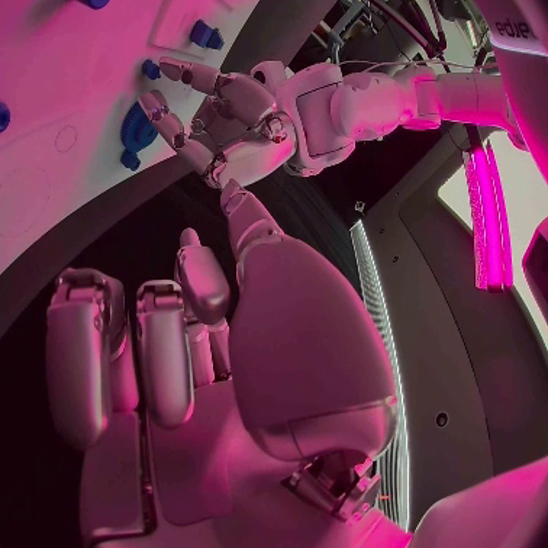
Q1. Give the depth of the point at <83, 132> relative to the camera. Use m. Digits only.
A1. 0.108

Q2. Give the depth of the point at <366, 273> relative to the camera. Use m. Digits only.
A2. 2.448

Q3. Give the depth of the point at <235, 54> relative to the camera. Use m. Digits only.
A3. 0.260

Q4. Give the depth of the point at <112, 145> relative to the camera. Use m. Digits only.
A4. 0.158

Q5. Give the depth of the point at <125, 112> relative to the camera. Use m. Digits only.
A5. 0.145

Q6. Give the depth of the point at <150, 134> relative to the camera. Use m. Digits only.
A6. 0.189

